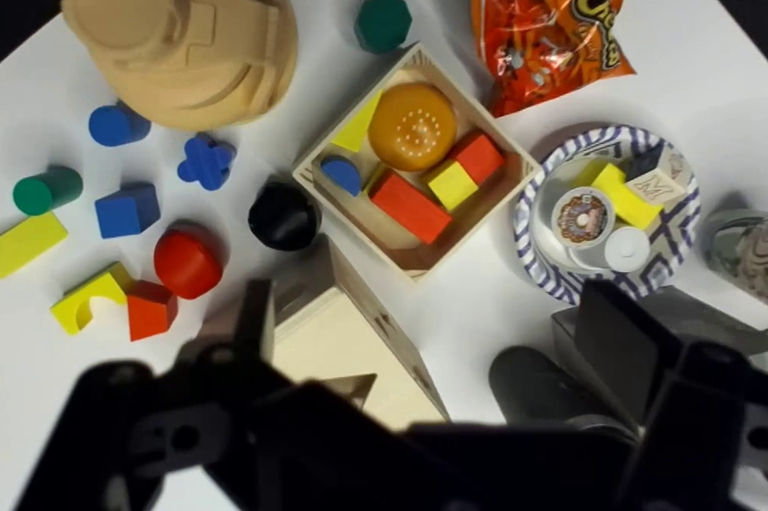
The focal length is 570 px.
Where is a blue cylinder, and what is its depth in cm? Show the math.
Location: (119, 126)
Endpoints: (114, 105), (123, 144)
Size in pixels = √((123 − 114)² + (144 − 105)²) = 40 px
Real size ≈ 2.8 cm
Distance from the camera = focal length × real size / size in pixels = 570 × 2.8 / 40 = 39.9 cm
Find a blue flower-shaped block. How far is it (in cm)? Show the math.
Location: (208, 161)
Endpoints: (185, 153), (229, 171)
Size in pixels = √((229 − 185)² + (171 − 153)²) = 48 px
Real size ≈ 3.6 cm
Distance from the camera = focal length × real size / size in pixels = 570 × 3.6 / 48 = 42.8 cm
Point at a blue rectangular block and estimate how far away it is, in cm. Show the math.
Location: (128, 211)
Endpoints: (123, 188), (132, 235)
Size in pixels = √((132 − 123)² + (235 − 188)²) = 48 px
Real size ≈ 3.7 cm
Distance from the camera = focal length × real size / size in pixels = 570 × 3.7 / 48 = 43.9 cm
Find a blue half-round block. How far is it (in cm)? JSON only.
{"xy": [342, 176], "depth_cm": 44.2}
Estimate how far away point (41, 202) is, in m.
0.418
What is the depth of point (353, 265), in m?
0.495
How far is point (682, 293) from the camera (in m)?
0.503
